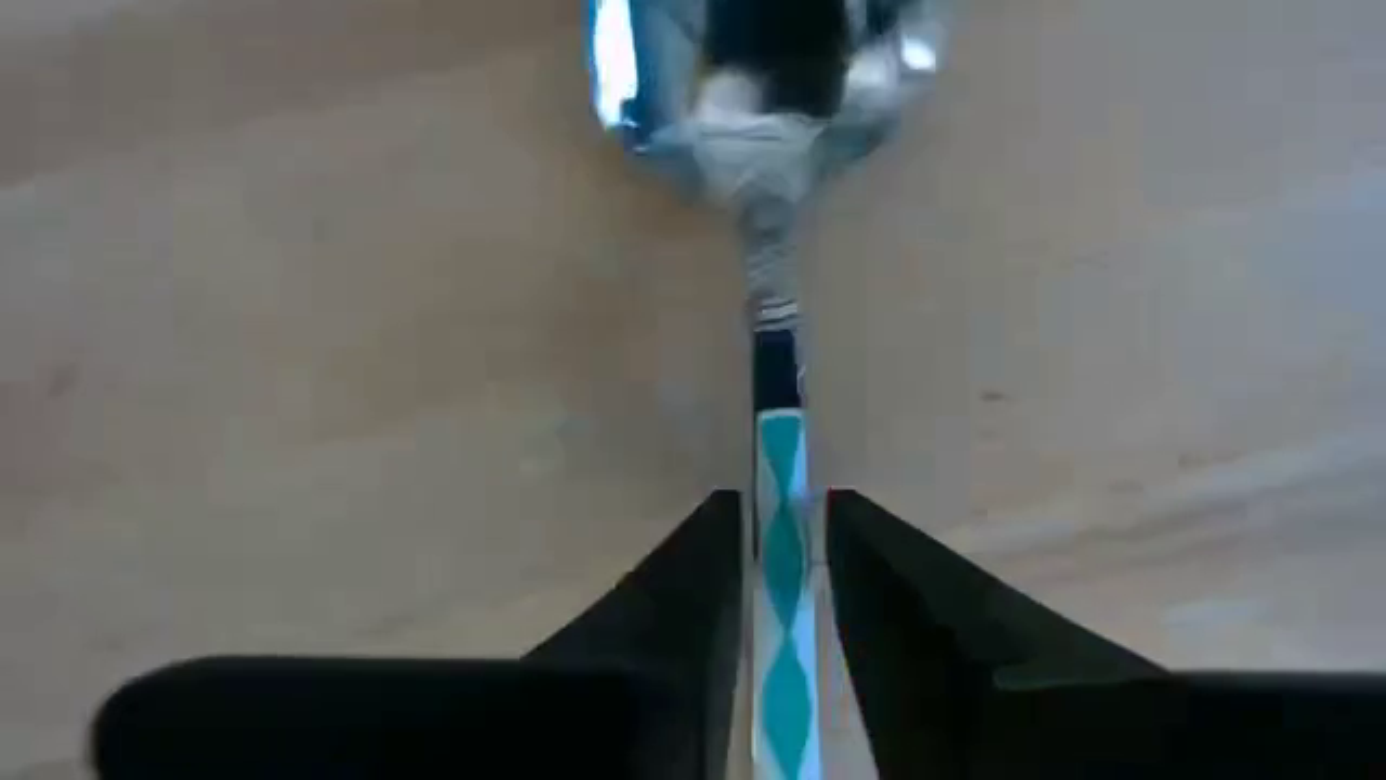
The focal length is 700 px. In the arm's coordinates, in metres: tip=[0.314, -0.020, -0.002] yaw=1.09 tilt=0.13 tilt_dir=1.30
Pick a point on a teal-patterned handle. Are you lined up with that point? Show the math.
Teal-patterned handle: at (778, 544)
Where the gripper would land: (763, 519)
Offset right in the picture ~ 0.000 m
Offset up in the picture ~ 0.002 m
Picture right, in the arm's axes = (cos(yaw), sin(yaw)) = (cos(1.09), sin(1.09)) = (0.462, 0.887)
Picture up, in the arm's axes = (-sin(yaw), cos(yaw)) = (-0.887, 0.462)
Move = offset right * picture right + offset up * picture up = 0.000 * (0.462, 0.887) + 0.002 * (-0.887, 0.462) = (-0.002, 0.001) m
Target = tip + move = (0.314, -0.020) + (-0.002, 0.001) = (0.312, -0.019) m
Length of the move = sqrt((-0.002)**2 + 0.001**2) = 0.002 m
Lined up (within 0.02 m)? 0.002 < 0.02, so yes
